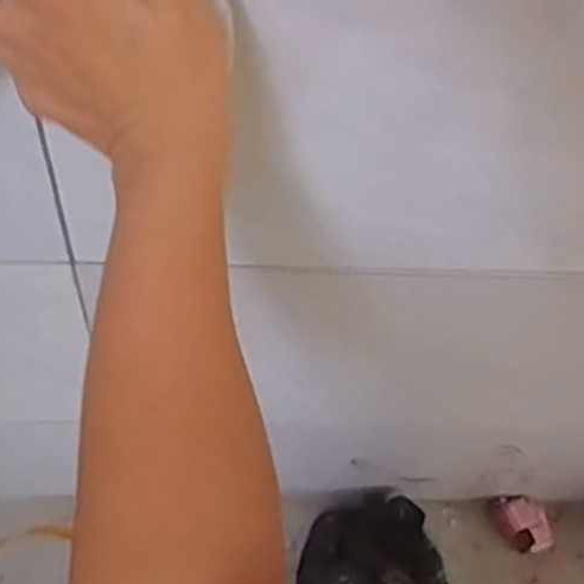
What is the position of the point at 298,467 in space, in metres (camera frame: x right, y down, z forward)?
(0.007, 0.268, 1.264)

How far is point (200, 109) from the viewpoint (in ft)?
1.05

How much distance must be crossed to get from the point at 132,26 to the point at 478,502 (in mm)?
1196

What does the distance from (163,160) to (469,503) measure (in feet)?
3.81

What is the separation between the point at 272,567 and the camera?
0.31m

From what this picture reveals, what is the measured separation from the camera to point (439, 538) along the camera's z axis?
134.1cm

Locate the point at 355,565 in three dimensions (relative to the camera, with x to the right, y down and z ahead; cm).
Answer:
(9.0, 40.0, 122.4)

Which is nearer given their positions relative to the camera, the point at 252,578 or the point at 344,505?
the point at 252,578

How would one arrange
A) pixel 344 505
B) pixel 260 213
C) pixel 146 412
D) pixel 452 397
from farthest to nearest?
pixel 344 505 → pixel 452 397 → pixel 260 213 → pixel 146 412

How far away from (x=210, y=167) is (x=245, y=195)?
218mm

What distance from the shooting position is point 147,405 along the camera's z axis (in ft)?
0.96

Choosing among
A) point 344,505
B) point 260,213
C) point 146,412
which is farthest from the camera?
point 344,505

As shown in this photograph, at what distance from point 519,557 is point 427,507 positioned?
15.4 centimetres

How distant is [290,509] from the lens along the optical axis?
1296 millimetres

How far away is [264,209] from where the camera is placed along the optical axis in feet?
1.84

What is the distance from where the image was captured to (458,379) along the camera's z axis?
84.7 centimetres

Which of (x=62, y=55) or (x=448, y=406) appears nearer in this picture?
(x=62, y=55)

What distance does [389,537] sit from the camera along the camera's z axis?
4.121 feet

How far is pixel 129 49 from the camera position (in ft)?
0.99

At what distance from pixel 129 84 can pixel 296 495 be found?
1.06 metres

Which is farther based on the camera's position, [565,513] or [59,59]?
[565,513]

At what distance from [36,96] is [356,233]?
304 mm

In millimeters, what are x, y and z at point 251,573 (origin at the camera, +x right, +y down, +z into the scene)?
(-15, 101, 295)
